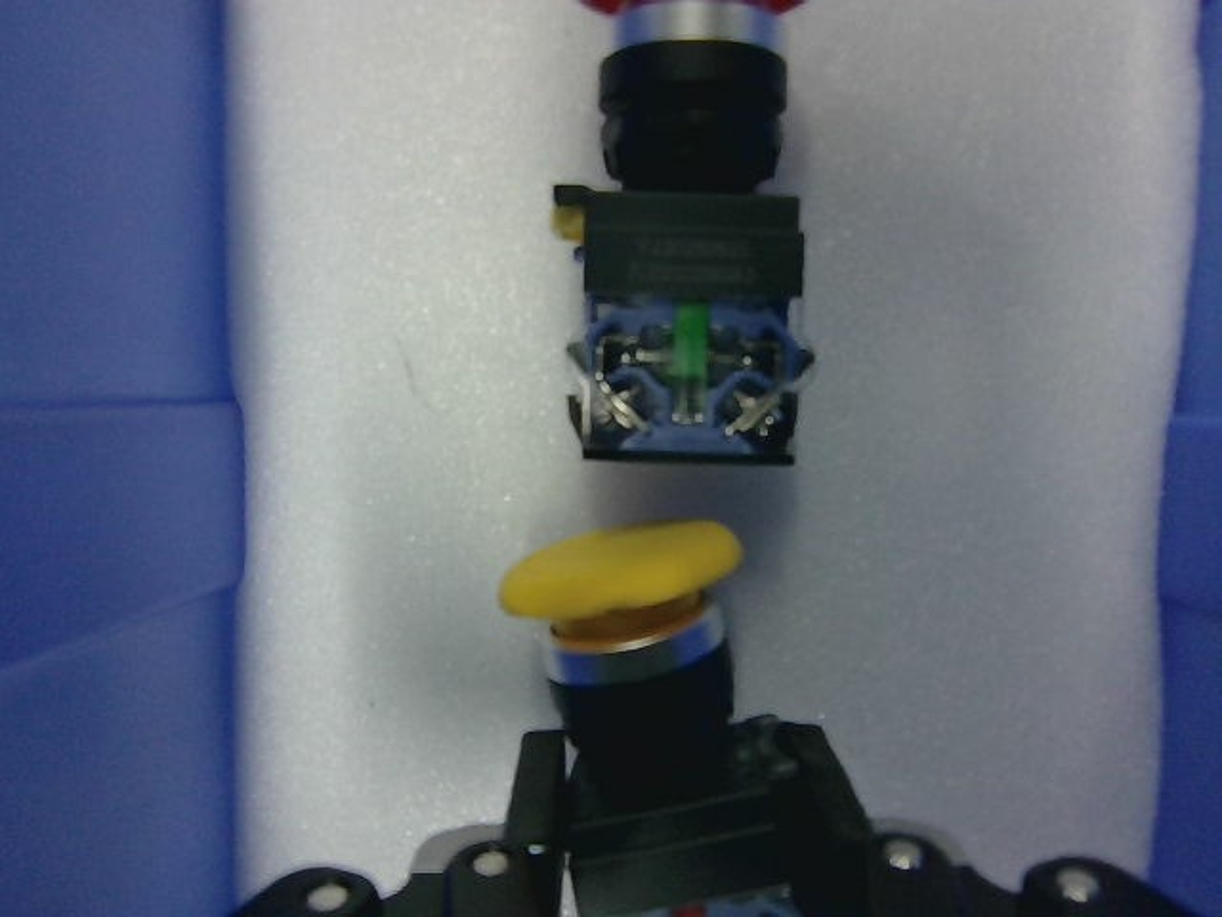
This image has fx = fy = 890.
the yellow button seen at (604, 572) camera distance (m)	0.133
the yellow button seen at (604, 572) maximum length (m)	0.038
